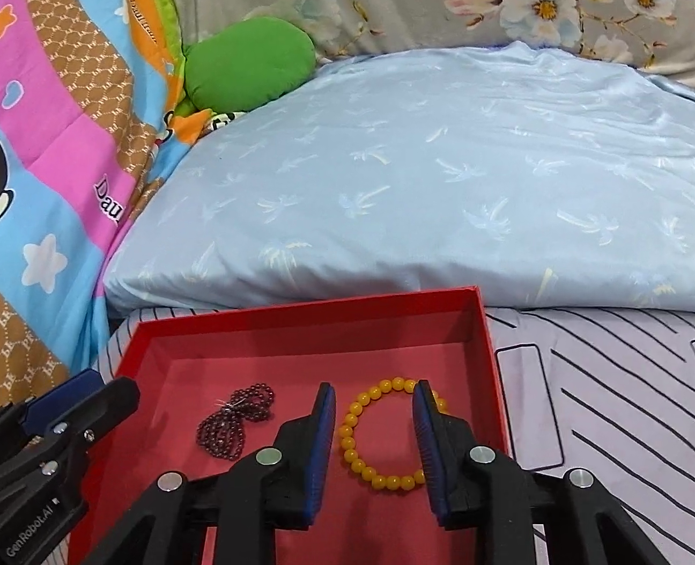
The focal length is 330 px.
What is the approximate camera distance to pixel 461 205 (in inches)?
9.22

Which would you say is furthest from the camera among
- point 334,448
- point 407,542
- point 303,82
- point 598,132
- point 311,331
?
point 303,82

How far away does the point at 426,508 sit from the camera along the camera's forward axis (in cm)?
13.0

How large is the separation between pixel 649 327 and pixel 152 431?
0.364 m

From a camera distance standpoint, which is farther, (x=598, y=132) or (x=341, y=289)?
(x=598, y=132)

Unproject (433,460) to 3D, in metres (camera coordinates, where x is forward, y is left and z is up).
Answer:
(0.076, -0.022, -0.047)

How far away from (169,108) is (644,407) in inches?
30.24

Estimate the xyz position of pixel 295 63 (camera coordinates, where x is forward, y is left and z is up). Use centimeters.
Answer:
(69.8, 13.9, 55.3)

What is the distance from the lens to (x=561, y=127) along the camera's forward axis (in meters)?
0.303

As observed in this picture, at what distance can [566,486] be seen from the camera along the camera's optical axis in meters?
0.055

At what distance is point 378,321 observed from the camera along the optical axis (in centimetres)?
18.4

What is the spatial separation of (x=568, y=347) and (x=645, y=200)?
16.7 cm

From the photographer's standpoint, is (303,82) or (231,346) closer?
(231,346)

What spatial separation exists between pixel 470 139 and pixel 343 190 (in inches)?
5.92

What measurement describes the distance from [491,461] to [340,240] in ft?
0.617

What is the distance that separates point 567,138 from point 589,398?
0.285m

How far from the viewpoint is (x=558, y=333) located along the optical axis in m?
0.173

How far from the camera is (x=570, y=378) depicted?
0.501 feet

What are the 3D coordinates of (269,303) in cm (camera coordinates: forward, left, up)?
(25.1, 6.0, -1.5)

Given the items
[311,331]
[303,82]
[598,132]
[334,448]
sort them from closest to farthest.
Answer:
[334,448] → [311,331] → [598,132] → [303,82]

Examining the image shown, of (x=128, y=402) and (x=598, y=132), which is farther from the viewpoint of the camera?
(x=598, y=132)

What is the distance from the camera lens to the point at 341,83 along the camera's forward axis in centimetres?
63.5

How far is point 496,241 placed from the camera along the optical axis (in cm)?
20.0
